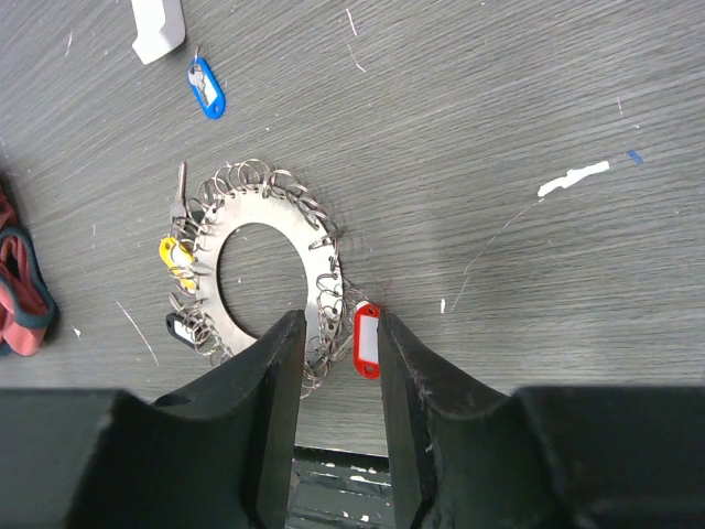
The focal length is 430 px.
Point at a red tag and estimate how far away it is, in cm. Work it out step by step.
Position in the image: (366, 357)
Edge pixels: (366, 302), (366, 377)
Size in the image = 377 - 302 = 75 px
Actual size ~ 4.9 cm
Distance = focal length * actual size / size in the image = 430 * 4.9 / 75 = 28.1 cm
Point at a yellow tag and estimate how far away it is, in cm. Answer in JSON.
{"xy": [174, 256], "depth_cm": 35.2}
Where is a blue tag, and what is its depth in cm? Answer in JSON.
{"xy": [209, 94], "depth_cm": 31.1}
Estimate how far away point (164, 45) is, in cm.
30.1
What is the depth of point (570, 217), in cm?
20.2
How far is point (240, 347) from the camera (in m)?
0.332
